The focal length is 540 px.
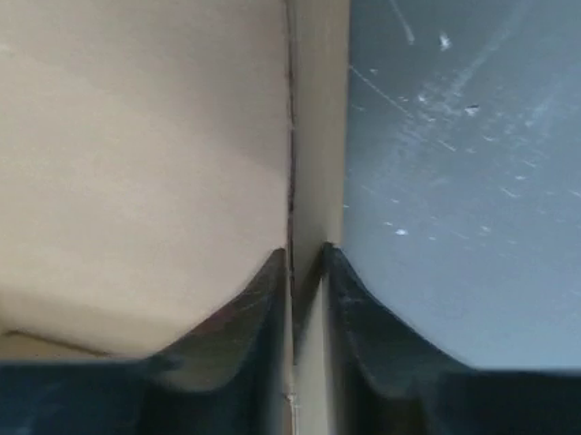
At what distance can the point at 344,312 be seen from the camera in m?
0.097

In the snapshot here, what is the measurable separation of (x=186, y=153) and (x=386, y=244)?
8.0 cm

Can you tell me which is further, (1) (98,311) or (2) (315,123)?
(1) (98,311)

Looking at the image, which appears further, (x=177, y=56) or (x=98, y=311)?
(x=98, y=311)

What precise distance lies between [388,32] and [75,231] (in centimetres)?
17.3

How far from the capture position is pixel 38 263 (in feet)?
0.906

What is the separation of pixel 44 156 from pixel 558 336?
21.5 centimetres

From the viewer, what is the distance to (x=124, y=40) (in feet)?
0.530

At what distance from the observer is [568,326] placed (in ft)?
0.664

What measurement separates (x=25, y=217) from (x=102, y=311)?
0.072 meters

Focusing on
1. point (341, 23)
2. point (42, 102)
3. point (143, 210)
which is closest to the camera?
point (341, 23)

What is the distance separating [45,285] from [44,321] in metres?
0.040

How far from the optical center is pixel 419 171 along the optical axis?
0.551ft

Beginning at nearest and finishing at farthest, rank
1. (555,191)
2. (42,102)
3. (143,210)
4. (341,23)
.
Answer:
(341,23)
(555,191)
(42,102)
(143,210)

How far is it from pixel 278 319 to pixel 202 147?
0.094 metres

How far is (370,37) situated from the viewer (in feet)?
0.459

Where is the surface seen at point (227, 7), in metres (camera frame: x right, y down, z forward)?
(-0.017, -0.056, 0.141)

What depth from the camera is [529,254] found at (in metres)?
0.181

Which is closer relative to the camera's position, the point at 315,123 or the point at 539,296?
the point at 315,123

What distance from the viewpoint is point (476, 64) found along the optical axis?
0.137m

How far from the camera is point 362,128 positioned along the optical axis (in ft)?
0.534

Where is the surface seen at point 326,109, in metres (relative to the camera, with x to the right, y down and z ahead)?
(0.010, -0.029, 0.143)

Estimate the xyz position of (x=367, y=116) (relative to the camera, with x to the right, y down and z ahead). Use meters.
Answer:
(0.023, -0.030, 0.159)
